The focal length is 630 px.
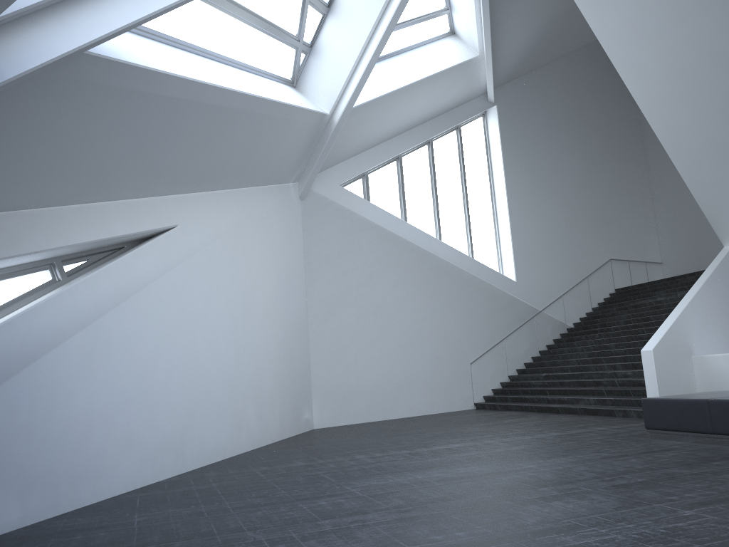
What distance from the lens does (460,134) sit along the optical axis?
2019 centimetres

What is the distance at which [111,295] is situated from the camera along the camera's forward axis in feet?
25.4

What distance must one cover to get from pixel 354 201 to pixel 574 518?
41.3 ft

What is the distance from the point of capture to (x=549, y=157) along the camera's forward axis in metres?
21.8

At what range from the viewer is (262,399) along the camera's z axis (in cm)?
1198

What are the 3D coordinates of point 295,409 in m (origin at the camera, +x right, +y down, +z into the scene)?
(-1.51, 2.95, 13.72)

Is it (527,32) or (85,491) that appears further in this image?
(527,32)

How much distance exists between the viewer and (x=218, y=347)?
10400 millimetres

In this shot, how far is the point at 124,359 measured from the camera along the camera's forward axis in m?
7.81

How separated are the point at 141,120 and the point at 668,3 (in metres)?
9.10

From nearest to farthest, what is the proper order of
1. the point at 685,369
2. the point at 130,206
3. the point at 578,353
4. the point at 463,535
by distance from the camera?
the point at 463,535 < the point at 130,206 < the point at 685,369 < the point at 578,353

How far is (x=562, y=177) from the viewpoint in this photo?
72.5ft

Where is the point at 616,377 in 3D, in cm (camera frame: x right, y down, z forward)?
(582, 241, 1459)

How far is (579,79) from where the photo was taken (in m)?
23.7

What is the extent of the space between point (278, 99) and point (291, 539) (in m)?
8.21

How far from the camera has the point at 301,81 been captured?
46.1 ft

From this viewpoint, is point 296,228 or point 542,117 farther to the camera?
point 542,117

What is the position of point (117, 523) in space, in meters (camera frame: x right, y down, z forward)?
(-2.28, 2.30, 5.83)

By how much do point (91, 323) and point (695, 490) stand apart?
6.40m

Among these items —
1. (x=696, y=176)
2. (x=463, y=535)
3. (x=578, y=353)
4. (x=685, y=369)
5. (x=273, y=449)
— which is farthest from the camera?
(x=578, y=353)

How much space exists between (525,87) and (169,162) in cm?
1593

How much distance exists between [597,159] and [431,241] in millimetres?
9334

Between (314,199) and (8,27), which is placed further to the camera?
(314,199)
